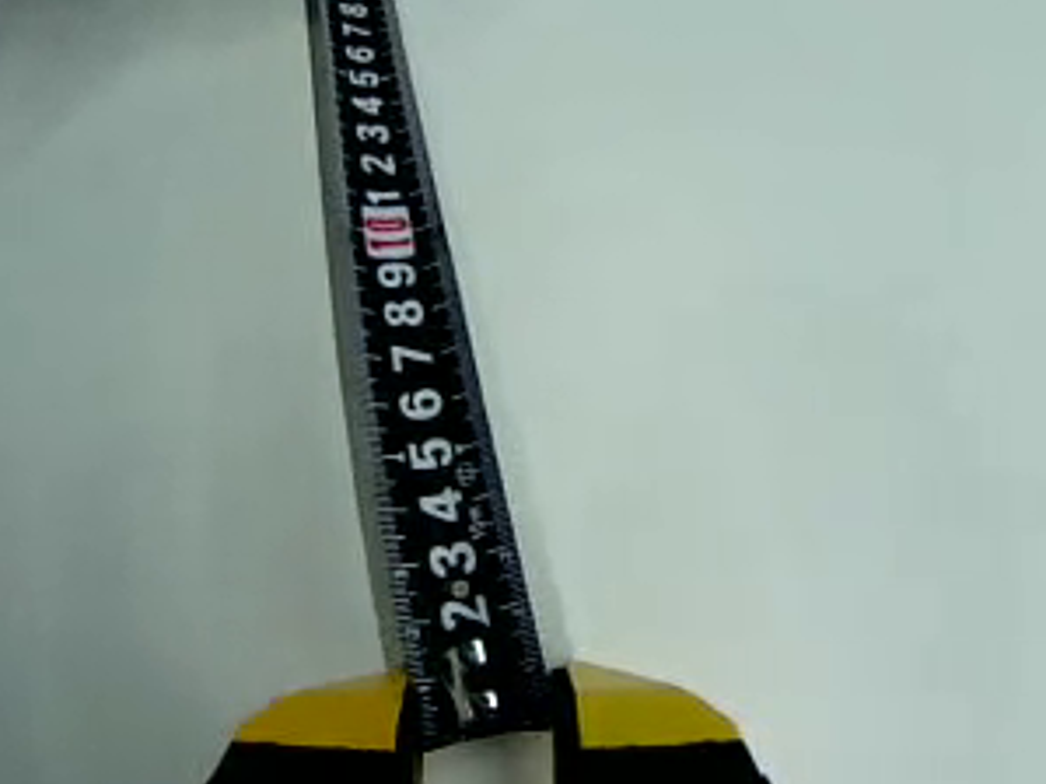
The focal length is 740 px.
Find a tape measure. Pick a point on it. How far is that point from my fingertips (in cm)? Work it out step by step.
Where the fingertips would meet: pixel (485, 664), depth ≈ 12.5 cm
Tape measure: pixel (432, 498), depth ≈ 12.9 cm
Forward = object depth - fingertip depth = 12.9 - 12.5 = 0.4 cm
Right of the fingertips ≈ -1.0 cm
Down from the fingertips ≈ -3.1 cm
Straight-line distance = √(forward² + right² + down²) = √(0.4² + (-1.0)² + (-3.1)²) = 3.3 cm
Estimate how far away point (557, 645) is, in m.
0.129
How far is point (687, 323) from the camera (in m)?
0.158
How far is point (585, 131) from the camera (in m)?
0.183
